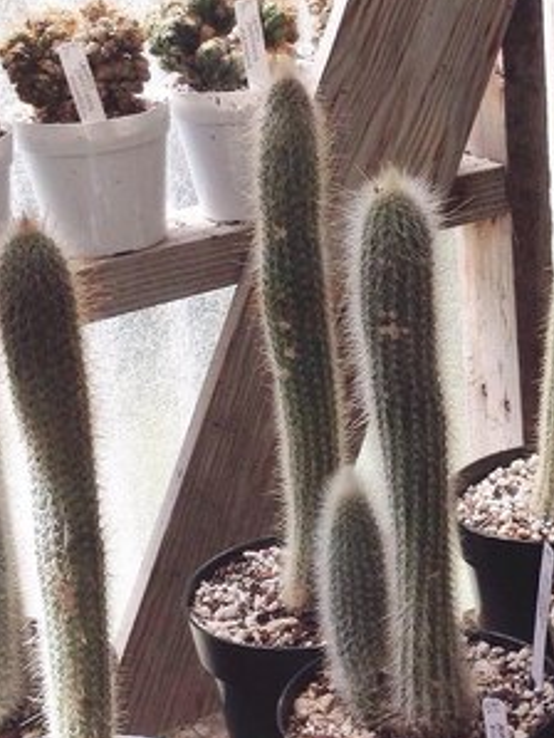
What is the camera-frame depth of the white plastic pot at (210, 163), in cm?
169.8
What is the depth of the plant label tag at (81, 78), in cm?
159.0
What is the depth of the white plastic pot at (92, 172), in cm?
162.9
